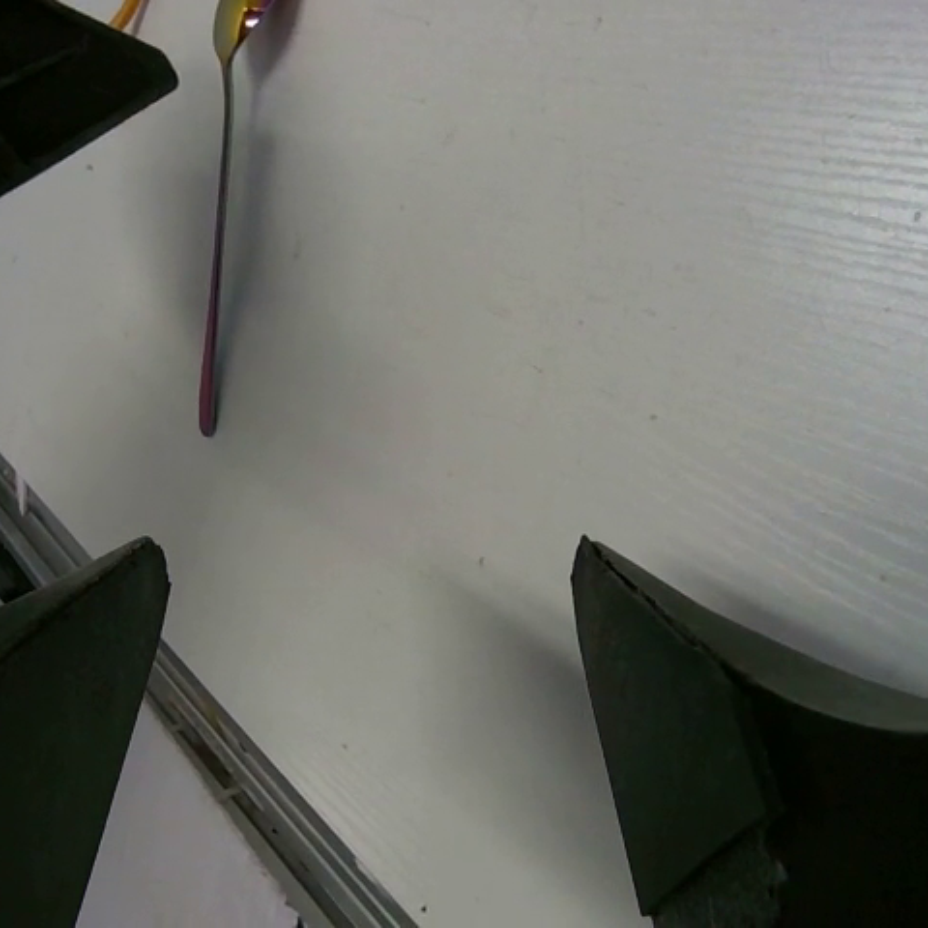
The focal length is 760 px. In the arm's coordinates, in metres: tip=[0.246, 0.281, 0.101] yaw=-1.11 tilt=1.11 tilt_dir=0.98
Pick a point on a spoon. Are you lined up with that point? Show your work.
Spoon: at (231, 33)
Going straight down, the gripper lands at: (598, 537)
Error right in the image ~ -0.158 m
Error up in the image ~ 0.198 m
Image right, in the arm's axes = (cos(yaw), sin(yaw)) = (cos(-1.11), sin(-1.11)) = (0.445, -0.896)
Image up, in the arm's axes = (-sin(yaw), cos(yaw)) = (0.896, 0.445)
Move = error right * image right + error up * image up = -0.158 * (0.445, -0.896) + 0.198 * (0.896, 0.445) = (0.107, 0.230) m
Goal = tip + move = (0.246, 0.281) + (0.107, 0.230) = (0.353, 0.511) m
Length of the move = sqrt(0.107**2 + 0.230**2) = 0.254 m
Lined up (within 0.02 m)? 0.254 >= 0.02, so no
